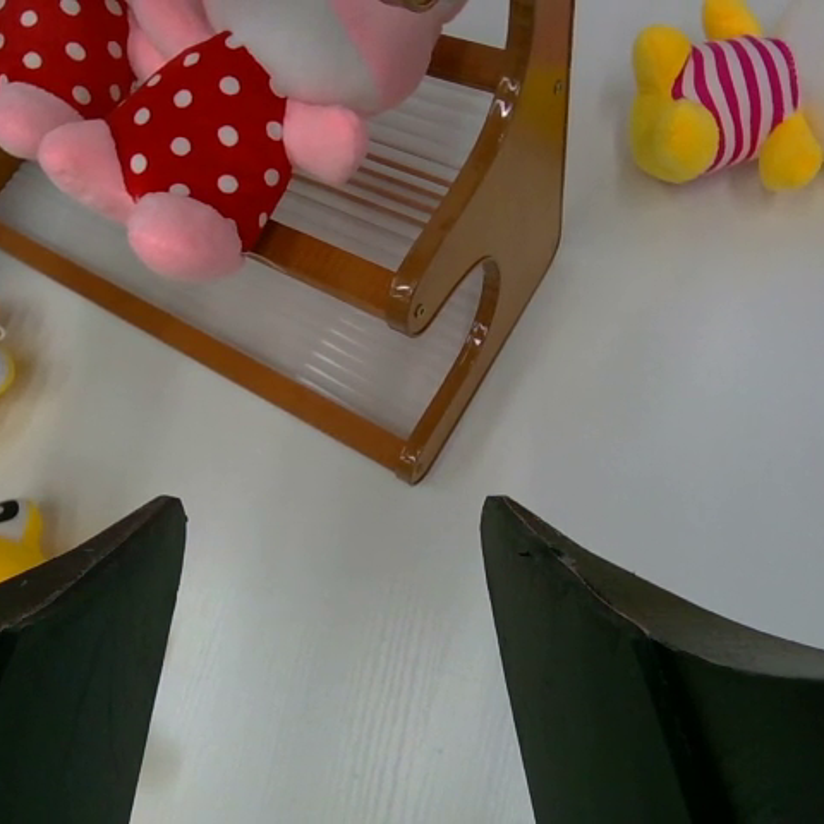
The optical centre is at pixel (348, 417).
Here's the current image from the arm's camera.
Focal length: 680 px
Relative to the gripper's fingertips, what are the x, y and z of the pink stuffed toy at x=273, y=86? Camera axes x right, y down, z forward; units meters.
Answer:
-0.027, -0.156, 0.124
